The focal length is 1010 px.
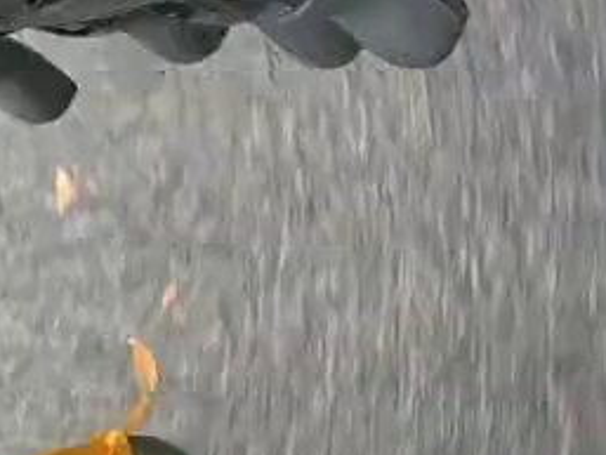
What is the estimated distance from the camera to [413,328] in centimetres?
70.8

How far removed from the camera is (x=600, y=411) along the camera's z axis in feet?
2.03

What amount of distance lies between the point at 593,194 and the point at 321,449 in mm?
258

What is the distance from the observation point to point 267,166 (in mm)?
816

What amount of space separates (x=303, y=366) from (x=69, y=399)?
0.27m

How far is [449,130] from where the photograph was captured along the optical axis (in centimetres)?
72.4

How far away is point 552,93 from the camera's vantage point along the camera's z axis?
68.2 centimetres

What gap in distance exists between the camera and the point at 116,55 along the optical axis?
0.95 meters

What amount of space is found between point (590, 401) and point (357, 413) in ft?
0.55

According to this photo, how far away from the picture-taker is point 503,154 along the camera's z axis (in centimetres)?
69.5

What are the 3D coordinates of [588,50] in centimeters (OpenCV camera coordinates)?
(17.9, -11.1, 67.4)

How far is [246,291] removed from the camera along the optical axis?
0.80m

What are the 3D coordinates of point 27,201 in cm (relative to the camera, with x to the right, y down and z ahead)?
(-28.0, -2.6, 100.4)

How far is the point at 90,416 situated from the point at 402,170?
363 millimetres

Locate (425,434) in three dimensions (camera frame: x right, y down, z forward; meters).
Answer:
(0.081, 0.141, 0.683)

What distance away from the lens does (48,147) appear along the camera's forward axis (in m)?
1.00
